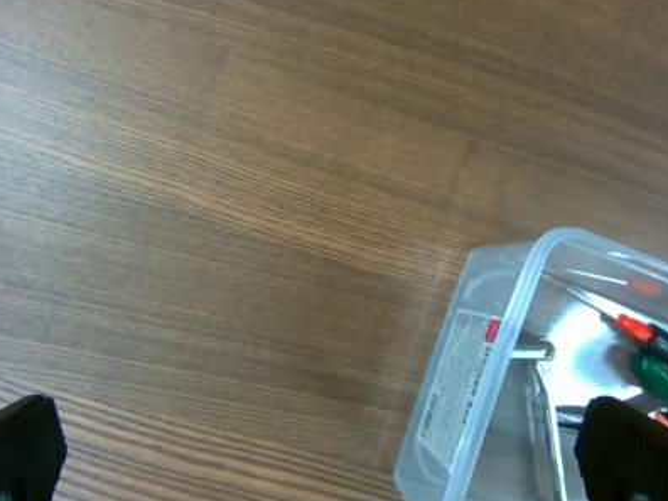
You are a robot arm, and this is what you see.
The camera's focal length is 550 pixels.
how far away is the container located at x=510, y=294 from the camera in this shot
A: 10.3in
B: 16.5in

A

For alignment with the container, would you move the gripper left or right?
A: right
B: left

A

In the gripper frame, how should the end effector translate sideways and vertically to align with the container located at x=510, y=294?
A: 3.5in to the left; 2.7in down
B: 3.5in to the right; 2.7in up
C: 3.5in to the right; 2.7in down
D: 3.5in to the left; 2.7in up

C

